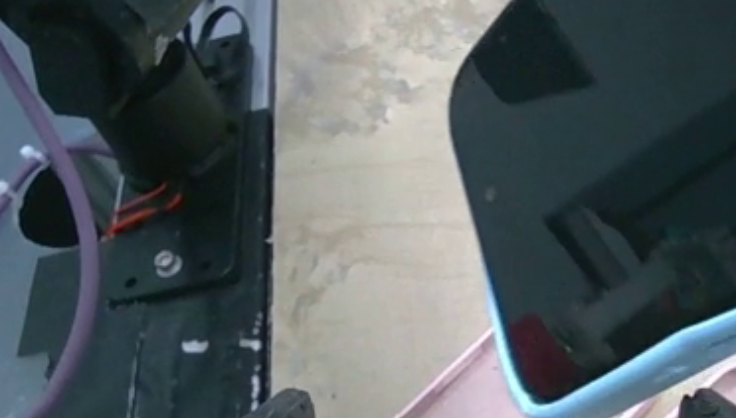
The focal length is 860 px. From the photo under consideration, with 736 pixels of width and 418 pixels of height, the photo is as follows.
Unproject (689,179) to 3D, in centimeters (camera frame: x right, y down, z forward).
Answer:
(4.3, -0.4, 11.1)

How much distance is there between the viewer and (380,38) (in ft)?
1.813

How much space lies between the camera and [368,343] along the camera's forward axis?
0.400 metres

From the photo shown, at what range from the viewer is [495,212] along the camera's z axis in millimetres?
151

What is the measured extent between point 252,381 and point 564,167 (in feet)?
0.965

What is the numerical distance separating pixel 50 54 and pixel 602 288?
0.352 m

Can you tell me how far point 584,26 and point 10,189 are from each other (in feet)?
1.538

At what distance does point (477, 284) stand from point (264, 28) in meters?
0.266

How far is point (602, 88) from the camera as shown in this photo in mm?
129

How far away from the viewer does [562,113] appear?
13.7 cm

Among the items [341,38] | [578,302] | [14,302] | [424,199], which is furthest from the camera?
[341,38]

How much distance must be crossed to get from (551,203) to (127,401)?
323 mm

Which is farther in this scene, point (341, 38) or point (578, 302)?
point (341, 38)

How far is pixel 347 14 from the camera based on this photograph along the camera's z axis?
58.0cm

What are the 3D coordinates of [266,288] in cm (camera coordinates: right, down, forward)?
(-4.9, 4.0, 44.2)

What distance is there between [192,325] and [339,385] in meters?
0.088

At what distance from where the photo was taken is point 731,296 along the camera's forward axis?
0.103m

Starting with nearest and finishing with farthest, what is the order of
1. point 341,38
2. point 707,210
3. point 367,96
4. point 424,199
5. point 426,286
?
point 707,210
point 426,286
point 424,199
point 367,96
point 341,38

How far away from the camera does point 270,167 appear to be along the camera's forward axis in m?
0.508

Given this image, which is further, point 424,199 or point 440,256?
point 424,199

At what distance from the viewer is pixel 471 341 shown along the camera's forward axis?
1.256ft

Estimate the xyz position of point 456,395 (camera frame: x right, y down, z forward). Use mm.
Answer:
(38, 80, 364)

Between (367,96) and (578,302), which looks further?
(367,96)
